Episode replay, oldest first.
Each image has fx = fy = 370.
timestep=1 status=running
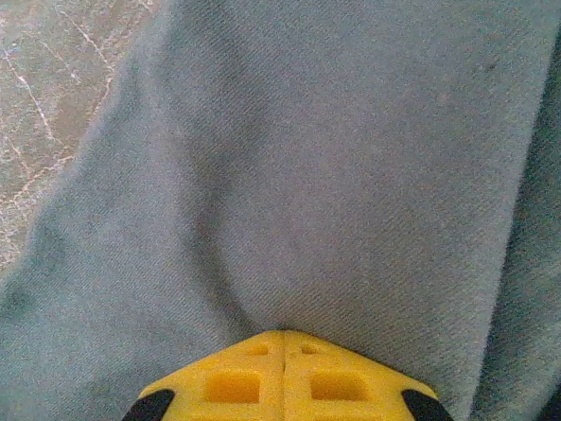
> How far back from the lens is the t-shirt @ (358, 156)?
8.2 cm.
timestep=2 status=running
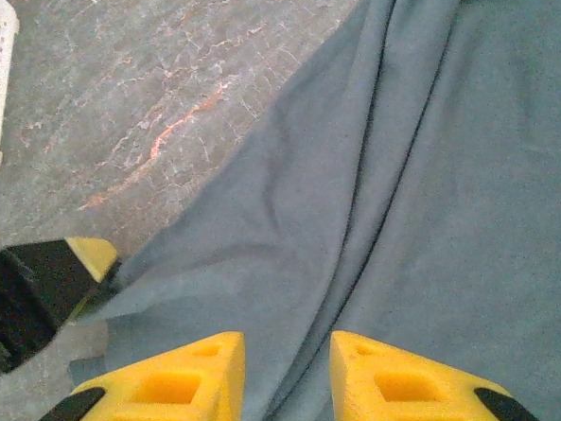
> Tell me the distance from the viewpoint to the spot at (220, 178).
28.0 cm.
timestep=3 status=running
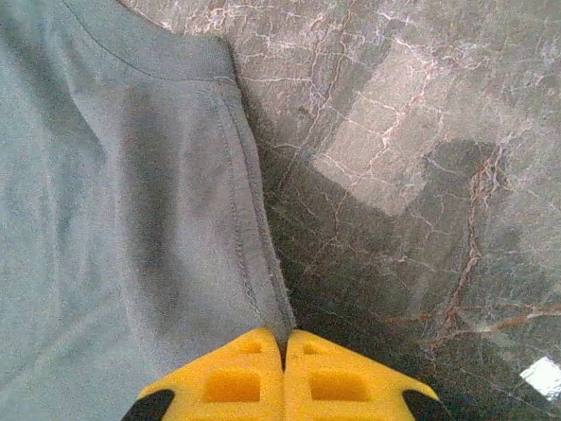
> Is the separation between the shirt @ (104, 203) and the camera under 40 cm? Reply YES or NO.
YES.
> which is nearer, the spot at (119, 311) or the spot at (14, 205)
The spot at (119, 311).
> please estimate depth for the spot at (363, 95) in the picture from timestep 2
24.2 cm.
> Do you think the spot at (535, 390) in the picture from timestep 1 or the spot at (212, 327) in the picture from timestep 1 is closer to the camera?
The spot at (535, 390) in the picture from timestep 1.
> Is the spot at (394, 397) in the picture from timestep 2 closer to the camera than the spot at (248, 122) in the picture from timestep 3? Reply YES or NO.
YES.
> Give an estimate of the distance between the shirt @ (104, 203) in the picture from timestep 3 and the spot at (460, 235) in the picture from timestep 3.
19.3 cm.
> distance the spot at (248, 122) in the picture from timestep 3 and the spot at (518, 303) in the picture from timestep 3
13.7 cm.
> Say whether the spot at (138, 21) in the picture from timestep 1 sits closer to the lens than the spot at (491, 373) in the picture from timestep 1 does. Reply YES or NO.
NO.
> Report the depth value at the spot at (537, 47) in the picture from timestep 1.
6.8 cm.
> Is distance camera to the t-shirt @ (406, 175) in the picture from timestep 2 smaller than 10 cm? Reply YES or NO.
NO.
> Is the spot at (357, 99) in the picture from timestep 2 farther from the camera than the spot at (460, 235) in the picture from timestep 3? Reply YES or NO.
YES.
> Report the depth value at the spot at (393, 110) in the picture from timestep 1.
7.9 cm.
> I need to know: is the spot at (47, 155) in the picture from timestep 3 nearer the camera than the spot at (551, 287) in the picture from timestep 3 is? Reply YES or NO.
NO.
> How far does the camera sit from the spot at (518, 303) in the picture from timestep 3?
13.7 cm.
